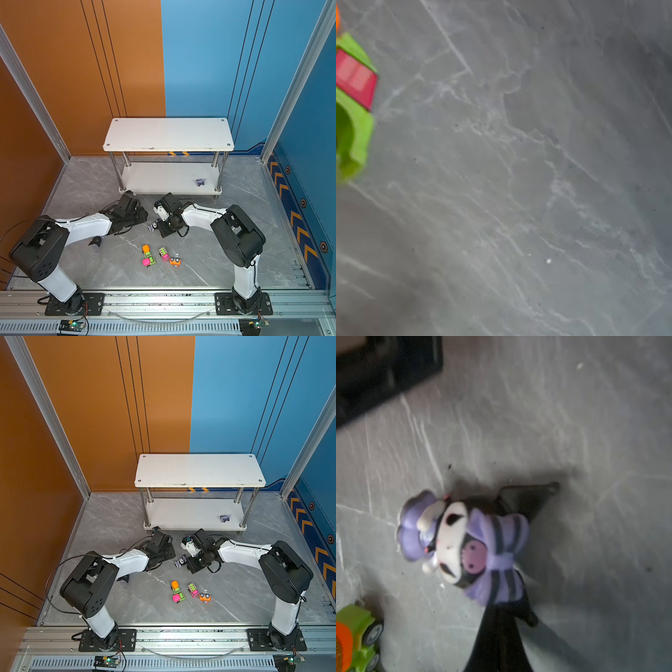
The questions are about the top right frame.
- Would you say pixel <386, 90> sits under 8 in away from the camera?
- yes
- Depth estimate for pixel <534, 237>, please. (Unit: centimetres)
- 14.4 cm
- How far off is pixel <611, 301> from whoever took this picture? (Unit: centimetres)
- 16.1 cm
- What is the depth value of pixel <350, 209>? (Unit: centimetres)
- 11.2 cm
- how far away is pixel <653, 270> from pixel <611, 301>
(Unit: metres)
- 0.024 m
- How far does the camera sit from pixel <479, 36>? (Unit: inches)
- 5.5 in
